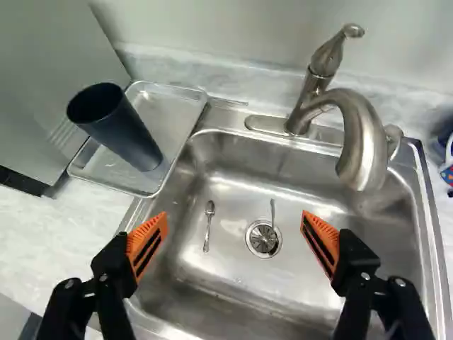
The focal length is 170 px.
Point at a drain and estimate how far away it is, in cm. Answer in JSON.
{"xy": [263, 239], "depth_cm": 53.8}
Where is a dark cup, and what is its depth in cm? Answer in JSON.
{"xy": [101, 110], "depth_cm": 29.9}
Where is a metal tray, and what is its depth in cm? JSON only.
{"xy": [168, 109], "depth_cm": 47.8}
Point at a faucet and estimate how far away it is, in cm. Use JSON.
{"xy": [370, 143], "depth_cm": 18.1}
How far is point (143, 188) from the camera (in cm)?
37.4
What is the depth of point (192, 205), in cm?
54.0
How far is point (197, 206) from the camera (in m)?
0.55
